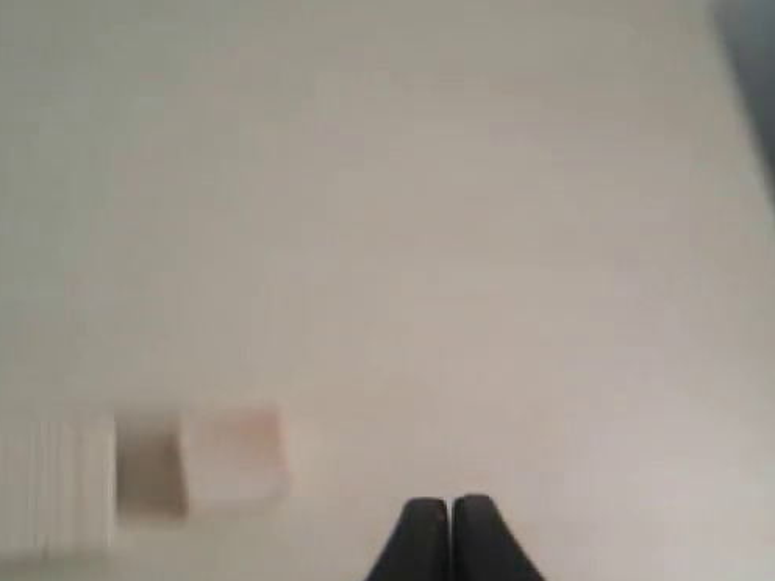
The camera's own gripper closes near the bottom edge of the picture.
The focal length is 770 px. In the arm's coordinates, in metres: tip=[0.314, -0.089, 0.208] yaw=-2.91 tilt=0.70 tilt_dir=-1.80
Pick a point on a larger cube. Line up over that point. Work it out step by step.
Larger cube: at (33, 486)
Spot straight below the gripper: (238, 549)
Error right in the picture ≈ -0.076 m
Error up in the picture ≈ 0.021 m
Picture right, in the arm's axes = (cos(yaw), sin(yaw)) = (cos(-2.91), sin(-2.91)) = (-0.973, -0.230)
Picture up, in the arm's axes = (-sin(yaw), cos(yaw)) = (0.230, -0.973)
Move = error right × picture right + error up × picture up = -0.076 × (-0.973, -0.230) + 0.021 × (0.230, -0.973) = (0.079, -0.003) m
Goal = tip + move = (0.314, -0.089) + (0.079, -0.003) = (0.393, -0.092) m
Length of the move = √(0.079² + (-0.003)²) = 0.079 m
Lined up already (within 0.02 m)? 0.079 ≥ 0.02, so no
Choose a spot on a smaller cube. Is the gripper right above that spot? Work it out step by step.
Smaller cube: at (232, 459)
Spot straight below the gripper: (238, 549)
Error right in the picture ≈ -0.011 m
Error up in the picture ≈ 0.032 m
Picture right, in the arm's axes = (cos(yaw), sin(yaw)) = (cos(-2.91), sin(-2.91)) = (-0.973, -0.230)
Picture up, in the arm's axes = (-sin(yaw), cos(yaw)) = (0.230, -0.973)
Move = error right × picture right + error up × picture up = -0.011 × (-0.973, -0.230) + 0.032 × (0.230, -0.973) = (0.018, -0.029) m
Goal = tip + move = (0.314, -0.089) + (0.018, -0.029) = (0.332, -0.118) m
Length of the move = √(0.018² + (-0.029)²) = 0.034 m
Lined up (within 0.02 m)? 0.034 ≥ 0.02, so no
